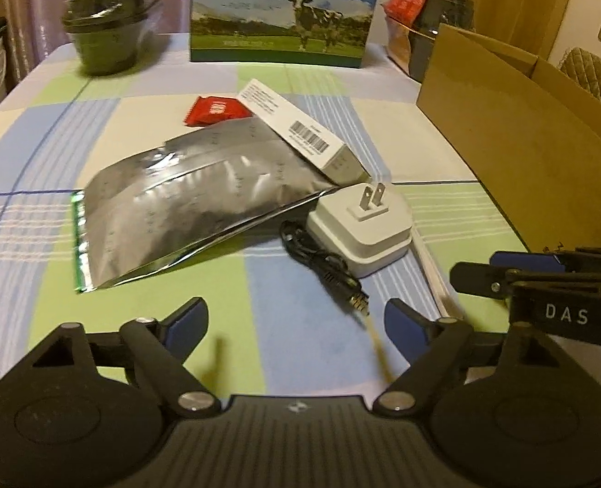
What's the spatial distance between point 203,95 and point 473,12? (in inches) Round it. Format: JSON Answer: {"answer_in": 17}
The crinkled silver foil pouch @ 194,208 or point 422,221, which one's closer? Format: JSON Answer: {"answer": "crinkled silver foil pouch @ 194,208"}
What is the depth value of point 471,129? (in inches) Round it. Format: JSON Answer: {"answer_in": 13}
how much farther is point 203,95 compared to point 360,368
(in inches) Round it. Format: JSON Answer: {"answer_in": 7}
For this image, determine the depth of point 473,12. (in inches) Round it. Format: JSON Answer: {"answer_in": 16}
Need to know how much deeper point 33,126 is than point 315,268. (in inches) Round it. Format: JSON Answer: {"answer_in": 3}
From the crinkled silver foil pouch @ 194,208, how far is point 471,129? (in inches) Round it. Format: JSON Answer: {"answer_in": 12}
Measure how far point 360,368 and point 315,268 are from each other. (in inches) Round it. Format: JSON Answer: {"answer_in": 3}
